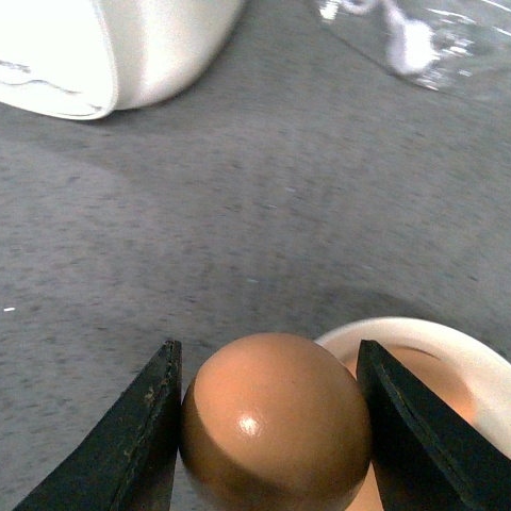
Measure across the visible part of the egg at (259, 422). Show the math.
True size ≈ 3.8 cm
Edge pixels: (182, 422), (368, 422)
Size in the image = 368 - 182 = 186 px
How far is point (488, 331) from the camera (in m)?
0.22
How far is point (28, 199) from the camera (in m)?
0.27
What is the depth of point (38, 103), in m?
0.27
